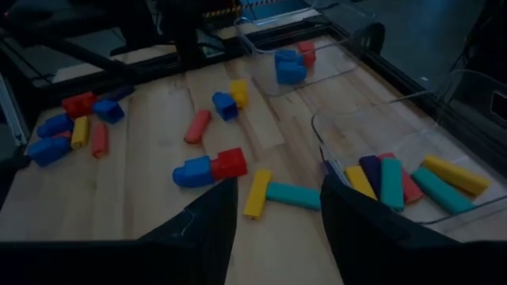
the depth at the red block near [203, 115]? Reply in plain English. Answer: About 48.3 centimeters.
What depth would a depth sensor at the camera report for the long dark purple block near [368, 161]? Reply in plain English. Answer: Close to 36.9 centimeters.
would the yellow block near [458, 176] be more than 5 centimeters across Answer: No
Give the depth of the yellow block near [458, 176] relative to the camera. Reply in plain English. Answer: It's roughly 33.6 centimeters from the lens.
